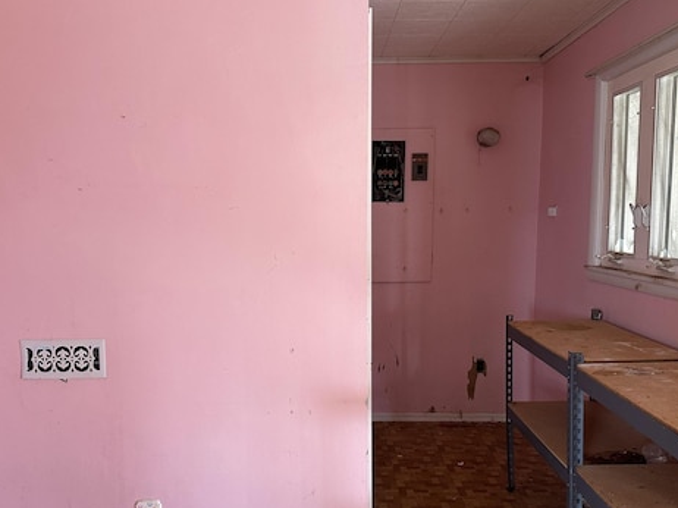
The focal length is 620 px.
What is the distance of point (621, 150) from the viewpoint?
10.8 feet

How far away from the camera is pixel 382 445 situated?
389cm

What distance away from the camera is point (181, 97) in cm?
207

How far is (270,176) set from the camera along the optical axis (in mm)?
2099

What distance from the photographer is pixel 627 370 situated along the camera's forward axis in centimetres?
219

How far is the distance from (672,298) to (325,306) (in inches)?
59.6

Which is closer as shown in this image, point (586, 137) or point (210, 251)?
point (210, 251)

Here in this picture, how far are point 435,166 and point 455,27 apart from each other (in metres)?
0.97

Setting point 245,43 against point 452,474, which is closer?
point 245,43

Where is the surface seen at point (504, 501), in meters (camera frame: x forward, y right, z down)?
(3.10, 0.84, 1.25)

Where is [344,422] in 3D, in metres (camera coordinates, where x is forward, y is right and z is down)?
(2.14, 0.02, 0.59)

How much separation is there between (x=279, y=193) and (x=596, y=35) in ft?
7.63

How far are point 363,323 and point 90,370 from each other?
96cm

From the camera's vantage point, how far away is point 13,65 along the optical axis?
205 cm

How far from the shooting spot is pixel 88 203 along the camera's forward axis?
208 cm

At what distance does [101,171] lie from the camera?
208 cm

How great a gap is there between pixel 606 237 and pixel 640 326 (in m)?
0.65

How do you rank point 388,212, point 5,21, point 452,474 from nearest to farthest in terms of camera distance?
point 5,21
point 452,474
point 388,212

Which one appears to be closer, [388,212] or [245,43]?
[245,43]

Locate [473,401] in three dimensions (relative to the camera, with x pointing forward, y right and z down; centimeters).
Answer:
(440, 96, 106)

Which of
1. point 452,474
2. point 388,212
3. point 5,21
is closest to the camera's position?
point 5,21

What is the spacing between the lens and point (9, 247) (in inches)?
81.7

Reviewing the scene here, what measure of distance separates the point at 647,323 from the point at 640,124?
950mm
